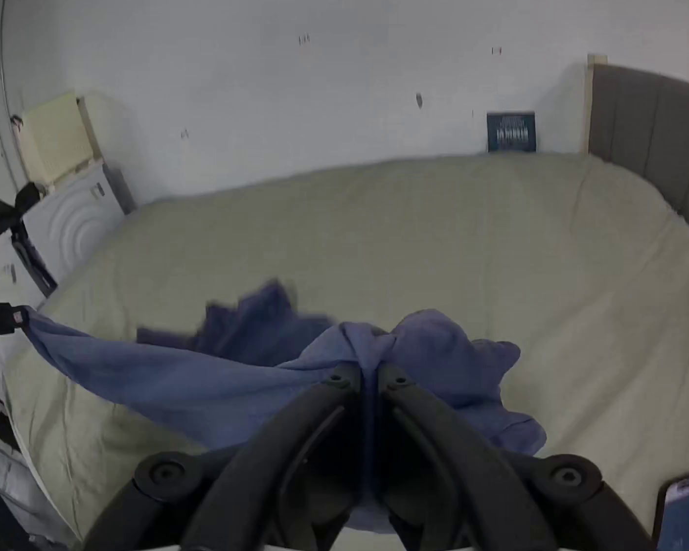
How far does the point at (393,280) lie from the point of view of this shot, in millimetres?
406
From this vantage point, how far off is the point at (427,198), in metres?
0.578
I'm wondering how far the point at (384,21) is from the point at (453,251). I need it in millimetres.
749
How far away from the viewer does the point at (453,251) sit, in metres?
0.417
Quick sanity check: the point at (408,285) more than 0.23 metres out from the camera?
yes
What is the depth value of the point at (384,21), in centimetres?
59.4
